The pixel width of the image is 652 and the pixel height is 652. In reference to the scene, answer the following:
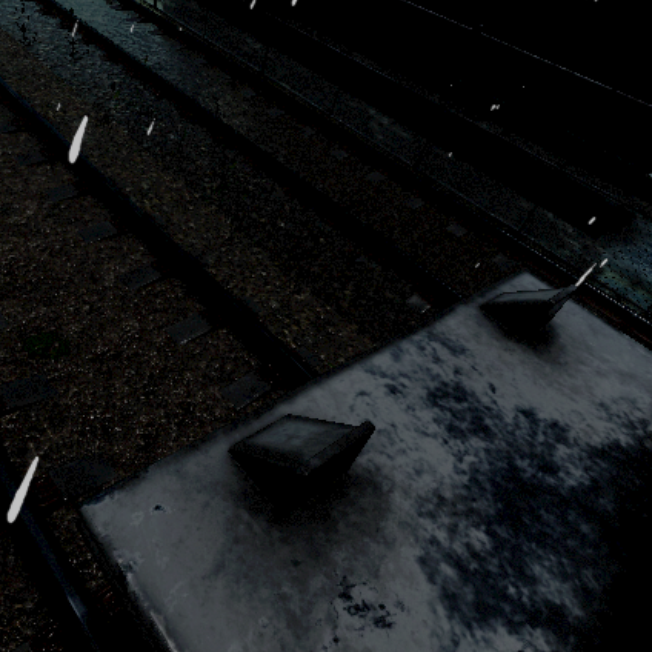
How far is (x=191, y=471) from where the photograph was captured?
1.44 metres

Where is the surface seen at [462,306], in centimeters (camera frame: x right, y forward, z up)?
(69, 267, 10)

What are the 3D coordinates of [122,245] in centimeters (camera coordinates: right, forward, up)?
(-195, 452, 77)

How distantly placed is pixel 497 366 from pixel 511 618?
3.77 ft

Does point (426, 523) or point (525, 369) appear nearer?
point (426, 523)

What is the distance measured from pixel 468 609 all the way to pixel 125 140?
6.64m

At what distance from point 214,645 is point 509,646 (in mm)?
818

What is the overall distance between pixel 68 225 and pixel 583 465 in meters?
4.50

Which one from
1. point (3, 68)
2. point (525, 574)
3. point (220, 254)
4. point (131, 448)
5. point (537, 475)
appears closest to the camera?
point (525, 574)

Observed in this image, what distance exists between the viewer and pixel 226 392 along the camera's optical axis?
3.62 m

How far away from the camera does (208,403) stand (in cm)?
350

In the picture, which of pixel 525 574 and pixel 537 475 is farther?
pixel 537 475

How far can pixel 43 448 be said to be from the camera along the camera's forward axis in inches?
110

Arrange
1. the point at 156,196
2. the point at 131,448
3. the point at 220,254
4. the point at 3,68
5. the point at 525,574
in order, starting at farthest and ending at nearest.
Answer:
the point at 3,68
the point at 156,196
the point at 220,254
the point at 131,448
the point at 525,574

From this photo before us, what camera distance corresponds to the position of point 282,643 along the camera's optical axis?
1188mm

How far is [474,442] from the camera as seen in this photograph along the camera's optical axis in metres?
1.95

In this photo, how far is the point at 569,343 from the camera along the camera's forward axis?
2732mm

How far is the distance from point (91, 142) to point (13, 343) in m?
3.56

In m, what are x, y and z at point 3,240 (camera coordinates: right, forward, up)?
(-2.84, 4.05, 0.76)

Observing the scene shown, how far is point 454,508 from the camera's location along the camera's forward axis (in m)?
1.68

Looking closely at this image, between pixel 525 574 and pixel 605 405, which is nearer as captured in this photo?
pixel 525 574

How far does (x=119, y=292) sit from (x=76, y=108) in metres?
4.05

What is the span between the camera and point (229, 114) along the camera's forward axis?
25.9ft
